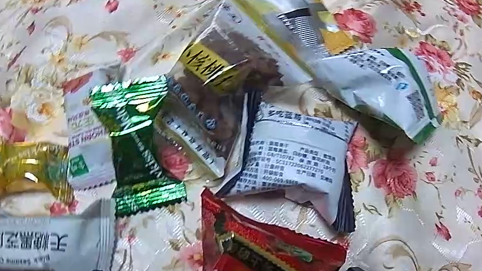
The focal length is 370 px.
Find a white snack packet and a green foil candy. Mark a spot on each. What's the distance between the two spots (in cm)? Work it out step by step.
White snack packet: pixel (69, 247), depth ≈ 14.1 cm
Green foil candy: pixel (127, 107), depth ≈ 15.0 cm
Difference in the image plane ≈ 6.2 cm
Depth difference = 15.0 − 14.1 = 0.9 cm
Straight-line distance = √(difference in the image plane² + depth difference²) = √(6.2² + 0.9²) = 6.3 cm
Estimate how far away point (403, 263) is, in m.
0.147
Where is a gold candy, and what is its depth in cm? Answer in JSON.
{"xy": [11, 168], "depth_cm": 15.9}
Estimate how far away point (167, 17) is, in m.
0.192
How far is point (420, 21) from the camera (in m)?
0.196
